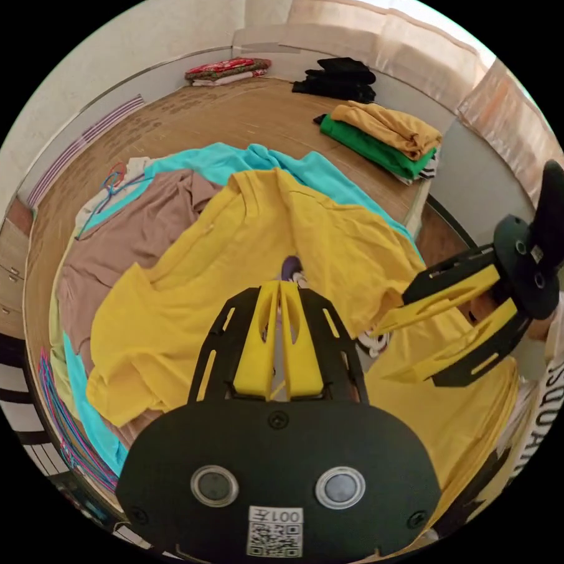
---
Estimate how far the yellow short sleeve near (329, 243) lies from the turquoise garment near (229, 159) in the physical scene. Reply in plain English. They're about 10.8 inches apart.
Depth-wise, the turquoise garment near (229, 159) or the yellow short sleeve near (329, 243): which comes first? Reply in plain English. Looks like the yellow short sleeve.
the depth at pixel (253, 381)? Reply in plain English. It's 2.4 inches away.
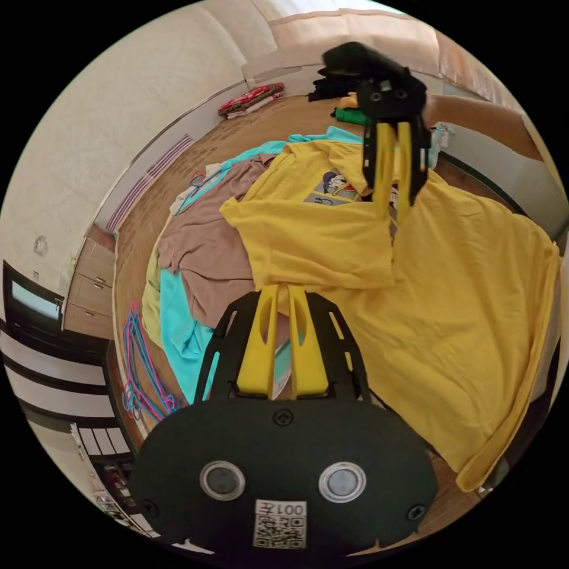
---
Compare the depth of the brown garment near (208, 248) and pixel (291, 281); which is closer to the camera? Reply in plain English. It's pixel (291, 281).
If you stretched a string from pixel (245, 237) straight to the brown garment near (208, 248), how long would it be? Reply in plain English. Estimated: 5.2 inches.
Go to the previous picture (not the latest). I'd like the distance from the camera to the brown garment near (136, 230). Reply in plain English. The depth is 10.5 inches.
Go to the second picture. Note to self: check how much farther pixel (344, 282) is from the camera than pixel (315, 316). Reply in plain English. 4.2 inches, approximately.
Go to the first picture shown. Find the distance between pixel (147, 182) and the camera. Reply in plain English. Depth: 11.7 inches.
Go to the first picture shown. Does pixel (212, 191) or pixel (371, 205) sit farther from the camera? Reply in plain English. Pixel (371, 205) is the farther one.
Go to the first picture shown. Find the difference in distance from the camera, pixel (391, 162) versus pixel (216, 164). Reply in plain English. About 2.9 inches further away.
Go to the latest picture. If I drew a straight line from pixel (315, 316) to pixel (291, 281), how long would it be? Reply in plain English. My estimate is 5.3 inches.
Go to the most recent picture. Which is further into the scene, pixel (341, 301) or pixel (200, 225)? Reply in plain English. Pixel (200, 225) is deeper.
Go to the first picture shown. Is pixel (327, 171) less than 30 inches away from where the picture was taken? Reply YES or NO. YES
